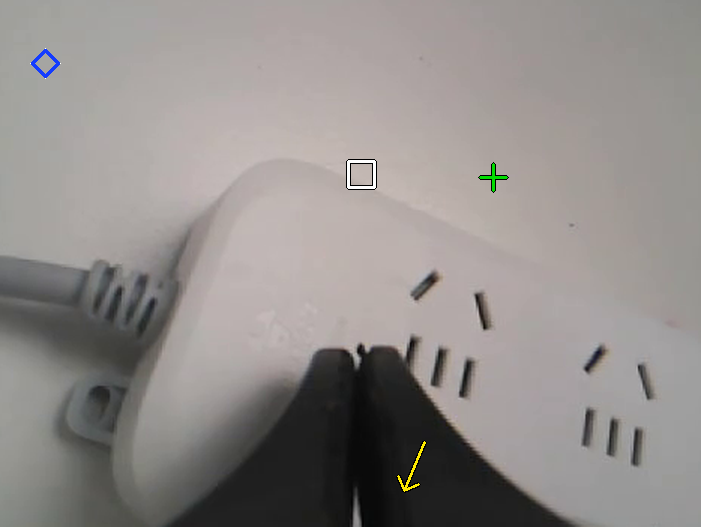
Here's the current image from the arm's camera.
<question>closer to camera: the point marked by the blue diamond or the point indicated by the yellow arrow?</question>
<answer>The point indicated by the yellow arrow</answer>
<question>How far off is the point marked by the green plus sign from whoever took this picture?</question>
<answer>About 20.0 centimetres</answer>
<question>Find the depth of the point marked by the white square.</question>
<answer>About 18.3 centimetres</answer>
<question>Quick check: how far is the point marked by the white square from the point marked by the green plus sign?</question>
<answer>About 4.0 centimetres</answer>
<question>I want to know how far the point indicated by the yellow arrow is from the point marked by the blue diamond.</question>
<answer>About 13.0 centimetres</answer>
